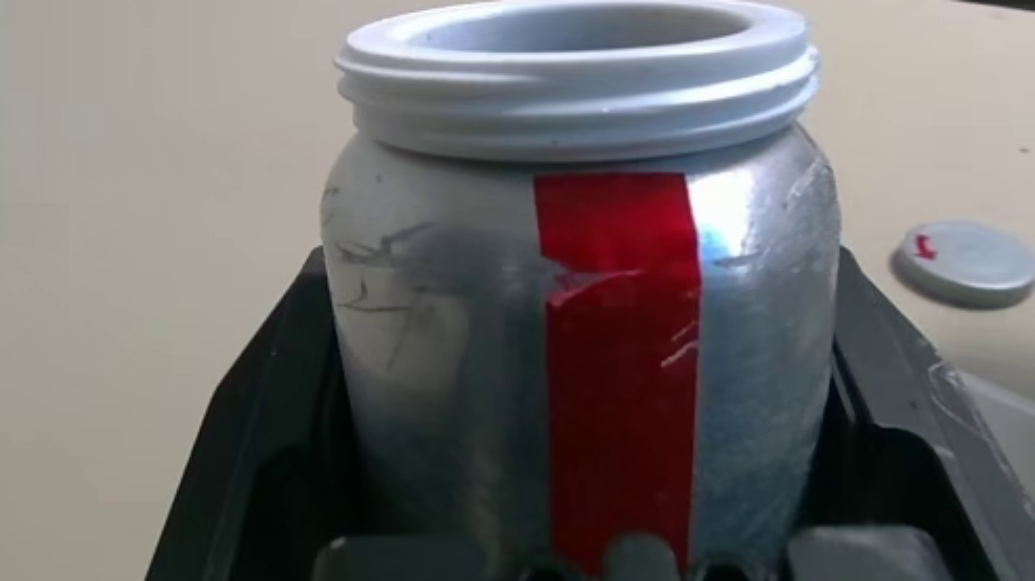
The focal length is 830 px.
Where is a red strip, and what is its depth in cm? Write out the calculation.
Location: (620, 231)
Endpoints: (548, 375), (695, 369)
Size in the image = √((695 − 548)² + (375 − 369)²) = 147 px
Physical size ≈ 1.3 cm
Depth = focal length × physical size ÷ size in the image = 830 × 1.3 ÷ 147 = 7.3 cm
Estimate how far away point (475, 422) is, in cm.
7.6
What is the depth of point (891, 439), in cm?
7.8
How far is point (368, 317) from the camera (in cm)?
7.9
